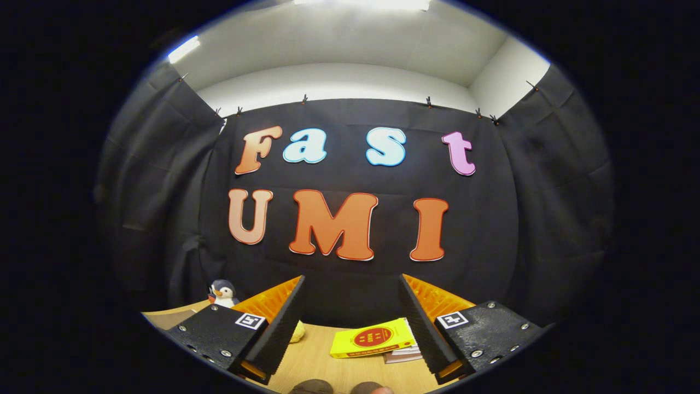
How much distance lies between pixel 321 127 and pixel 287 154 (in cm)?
26.0

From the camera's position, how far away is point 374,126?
0.90 metres

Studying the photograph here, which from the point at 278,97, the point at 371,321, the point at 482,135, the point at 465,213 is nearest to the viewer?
the point at 371,321

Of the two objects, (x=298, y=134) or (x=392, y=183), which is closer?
(x=392, y=183)

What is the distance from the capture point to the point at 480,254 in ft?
2.21

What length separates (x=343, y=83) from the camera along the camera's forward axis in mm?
1277

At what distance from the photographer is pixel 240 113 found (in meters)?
1.12

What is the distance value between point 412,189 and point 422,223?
18.2 centimetres

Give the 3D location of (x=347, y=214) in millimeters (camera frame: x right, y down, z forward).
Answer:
(-33, 50, 759)

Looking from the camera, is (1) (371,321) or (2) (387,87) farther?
(2) (387,87)

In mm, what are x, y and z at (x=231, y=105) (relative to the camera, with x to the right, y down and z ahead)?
(-1337, -1216, 1300)

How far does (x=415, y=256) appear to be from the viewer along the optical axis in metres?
0.69

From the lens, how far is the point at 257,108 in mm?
1195

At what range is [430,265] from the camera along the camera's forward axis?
682 millimetres

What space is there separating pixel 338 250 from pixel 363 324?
411 mm

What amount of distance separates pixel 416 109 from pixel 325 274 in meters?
1.17

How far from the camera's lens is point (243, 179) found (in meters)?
0.89

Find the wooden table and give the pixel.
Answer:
[312,360]
